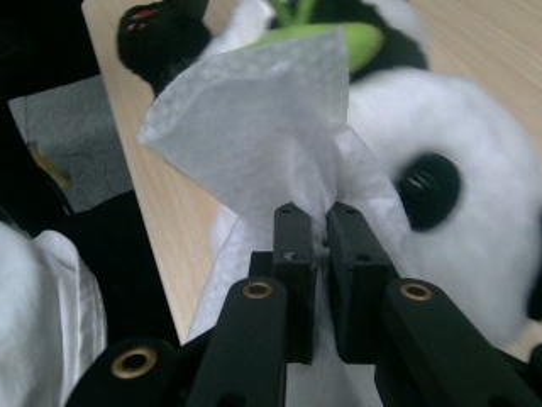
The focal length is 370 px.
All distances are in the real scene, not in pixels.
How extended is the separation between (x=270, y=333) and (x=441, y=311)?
2.9cm

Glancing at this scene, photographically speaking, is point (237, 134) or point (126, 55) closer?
point (237, 134)

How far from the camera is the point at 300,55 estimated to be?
103mm

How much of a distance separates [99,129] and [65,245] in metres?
1.14

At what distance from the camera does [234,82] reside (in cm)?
9.7

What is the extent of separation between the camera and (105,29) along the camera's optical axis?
40.0 cm

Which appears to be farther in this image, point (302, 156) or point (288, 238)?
point (302, 156)

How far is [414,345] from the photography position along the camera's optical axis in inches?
2.14

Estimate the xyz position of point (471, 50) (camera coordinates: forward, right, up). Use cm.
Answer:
(28.3, 15.7, 12.0)

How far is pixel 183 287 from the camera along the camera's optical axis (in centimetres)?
22.1

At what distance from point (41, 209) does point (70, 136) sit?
98.9 cm

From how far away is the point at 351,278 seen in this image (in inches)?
2.87

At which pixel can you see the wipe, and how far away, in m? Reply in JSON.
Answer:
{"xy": [258, 111], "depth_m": 0.101}

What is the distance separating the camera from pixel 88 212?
0.41 metres

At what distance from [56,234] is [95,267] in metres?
0.05

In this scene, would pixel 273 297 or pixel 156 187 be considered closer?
pixel 273 297

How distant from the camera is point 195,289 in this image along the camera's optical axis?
0.22 metres

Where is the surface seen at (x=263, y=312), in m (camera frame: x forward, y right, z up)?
(0.063, -0.001, -0.019)
